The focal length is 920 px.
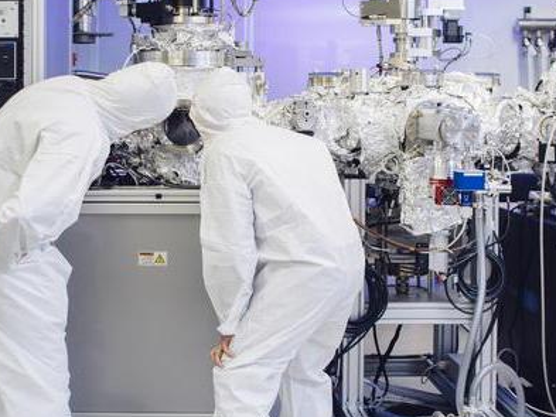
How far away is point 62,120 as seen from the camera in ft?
7.29

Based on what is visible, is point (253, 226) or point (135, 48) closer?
point (253, 226)

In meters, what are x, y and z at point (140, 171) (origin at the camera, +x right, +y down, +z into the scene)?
(-0.45, -0.12, 2.97)

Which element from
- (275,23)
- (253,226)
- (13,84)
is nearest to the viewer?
(253,226)

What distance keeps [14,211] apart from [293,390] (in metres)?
0.95

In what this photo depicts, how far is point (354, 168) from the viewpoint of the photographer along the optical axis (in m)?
3.01

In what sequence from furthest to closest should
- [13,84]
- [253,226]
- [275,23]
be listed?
[275,23]
[13,84]
[253,226]

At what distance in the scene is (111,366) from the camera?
2812 mm

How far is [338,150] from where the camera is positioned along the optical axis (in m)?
2.94

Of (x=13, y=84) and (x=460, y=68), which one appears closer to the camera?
(x=13, y=84)

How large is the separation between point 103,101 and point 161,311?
2.40ft

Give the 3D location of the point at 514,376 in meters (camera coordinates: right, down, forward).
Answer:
(0.68, 0.49, 2.71)

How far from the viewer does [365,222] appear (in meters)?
2.98

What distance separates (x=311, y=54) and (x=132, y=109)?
13.3 ft

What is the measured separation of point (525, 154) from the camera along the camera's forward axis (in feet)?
9.69

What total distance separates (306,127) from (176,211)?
0.52 meters

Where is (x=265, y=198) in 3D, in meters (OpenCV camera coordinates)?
(-0.03, -0.03, 2.37)

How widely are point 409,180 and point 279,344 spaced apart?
2.21 feet

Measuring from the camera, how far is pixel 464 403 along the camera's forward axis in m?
2.79

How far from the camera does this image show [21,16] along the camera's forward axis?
2.91m

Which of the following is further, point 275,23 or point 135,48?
point 275,23

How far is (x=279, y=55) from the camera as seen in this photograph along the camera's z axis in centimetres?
635

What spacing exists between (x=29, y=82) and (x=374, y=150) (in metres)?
1.12
